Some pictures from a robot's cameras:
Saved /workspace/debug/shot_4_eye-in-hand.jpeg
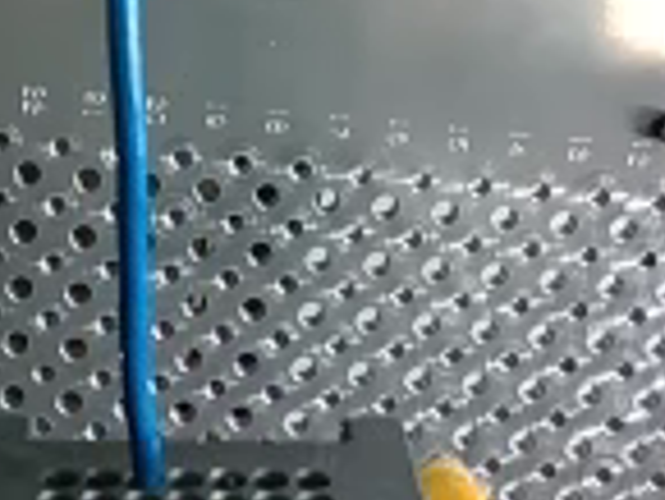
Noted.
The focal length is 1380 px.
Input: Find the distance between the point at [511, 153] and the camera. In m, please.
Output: The range from the camera to the point at [511, 153] is 0.468 metres.
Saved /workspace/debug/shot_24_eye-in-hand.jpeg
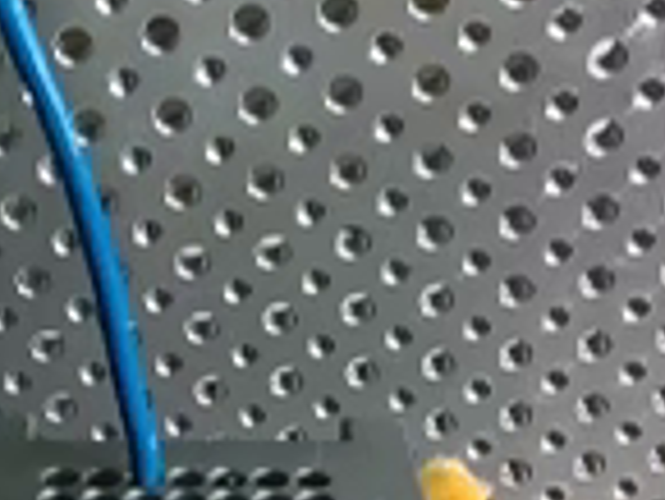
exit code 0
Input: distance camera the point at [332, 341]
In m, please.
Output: Looking through the camera, the point at [332, 341] is about 0.355 metres away.
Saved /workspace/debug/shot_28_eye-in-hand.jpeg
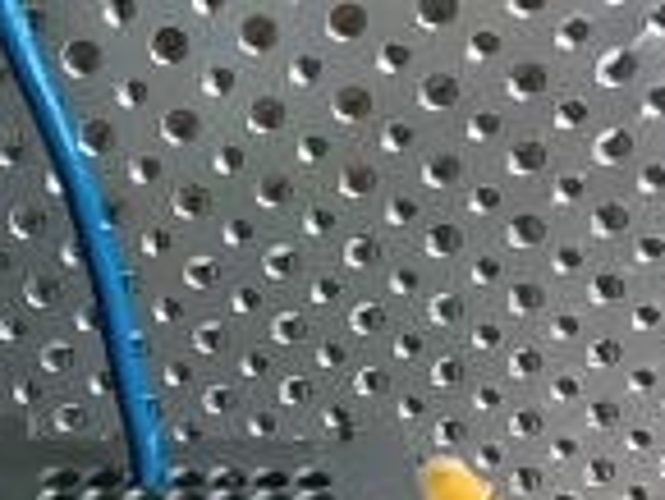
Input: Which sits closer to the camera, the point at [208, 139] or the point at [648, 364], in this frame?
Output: Of the point at [208, 139] and the point at [648, 364], the one in front from the camera's view is the point at [208, 139].
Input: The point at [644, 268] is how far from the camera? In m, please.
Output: The point at [644, 268] is at a depth of 0.353 metres.
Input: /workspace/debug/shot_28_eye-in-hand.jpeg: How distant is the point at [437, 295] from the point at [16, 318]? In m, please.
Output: The point at [16, 318] and the point at [437, 295] sit about 0.106 metres from each other.
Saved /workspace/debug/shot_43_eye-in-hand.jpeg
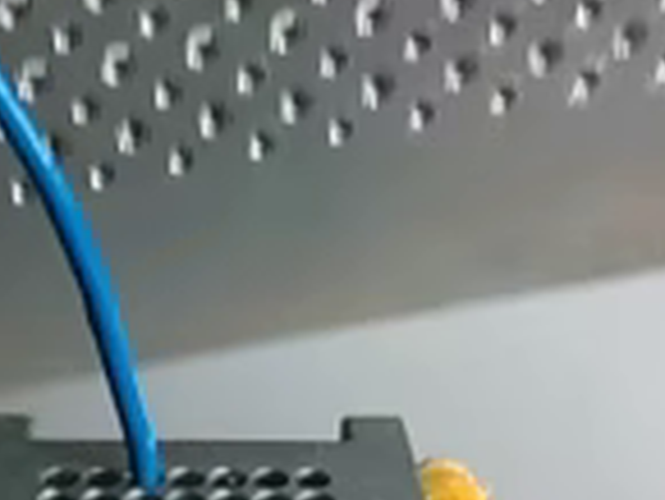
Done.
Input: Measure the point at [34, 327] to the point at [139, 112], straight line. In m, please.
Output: The straight-line distance between the point at [34, 327] and the point at [139, 112] is 0.072 metres.
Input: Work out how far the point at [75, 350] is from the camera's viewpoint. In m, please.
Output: In camera coordinates, the point at [75, 350] has a depth of 0.368 metres.
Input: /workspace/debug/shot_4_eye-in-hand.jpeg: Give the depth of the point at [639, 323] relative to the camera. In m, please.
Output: Relative to the camera, the point at [639, 323] sits at a depth of 0.492 metres.
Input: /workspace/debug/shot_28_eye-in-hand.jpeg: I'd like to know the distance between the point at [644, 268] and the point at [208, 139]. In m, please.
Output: The distance from the point at [644, 268] to the point at [208, 139] is 0.114 metres.
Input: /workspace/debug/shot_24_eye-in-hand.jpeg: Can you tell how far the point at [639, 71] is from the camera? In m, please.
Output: Relative to the camera, the point at [639, 71] sits at a depth of 0.324 metres.
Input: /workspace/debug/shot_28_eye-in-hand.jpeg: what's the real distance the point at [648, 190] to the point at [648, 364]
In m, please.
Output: In the real scene, the point at [648, 190] and the point at [648, 364] are separated by 0.052 metres, point to point.
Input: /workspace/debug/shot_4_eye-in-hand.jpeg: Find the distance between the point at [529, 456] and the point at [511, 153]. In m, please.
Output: The distance from the point at [529, 456] to the point at [511, 153] is 0.111 metres.
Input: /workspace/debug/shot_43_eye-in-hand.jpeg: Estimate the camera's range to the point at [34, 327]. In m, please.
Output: From the lens, the point at [34, 327] is about 0.361 metres away.
